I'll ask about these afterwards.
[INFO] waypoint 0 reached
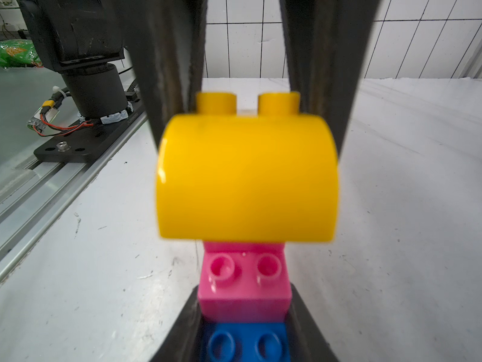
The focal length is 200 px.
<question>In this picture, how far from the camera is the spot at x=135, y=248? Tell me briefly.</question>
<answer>Around 0.147 m.</answer>
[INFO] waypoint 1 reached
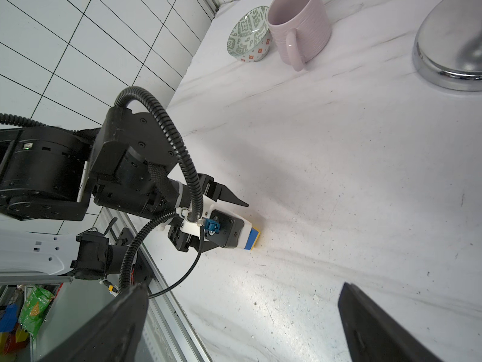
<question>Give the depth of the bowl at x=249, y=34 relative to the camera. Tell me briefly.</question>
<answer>Estimated at 0.488 m.</answer>
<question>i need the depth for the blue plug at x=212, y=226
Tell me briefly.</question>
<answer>Around 0.219 m.</answer>
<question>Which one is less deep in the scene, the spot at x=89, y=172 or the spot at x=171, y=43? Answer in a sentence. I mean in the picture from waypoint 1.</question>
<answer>The spot at x=89, y=172 is closest.</answer>
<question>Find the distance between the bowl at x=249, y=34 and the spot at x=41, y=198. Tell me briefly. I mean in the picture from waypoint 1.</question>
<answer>Around 0.498 m, point to point.</answer>
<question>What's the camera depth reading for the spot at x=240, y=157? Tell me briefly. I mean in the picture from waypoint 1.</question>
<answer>Close to 0.431 m.</answer>
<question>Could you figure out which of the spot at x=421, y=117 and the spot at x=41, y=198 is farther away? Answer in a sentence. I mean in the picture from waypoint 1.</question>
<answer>My answer is the spot at x=421, y=117.</answer>
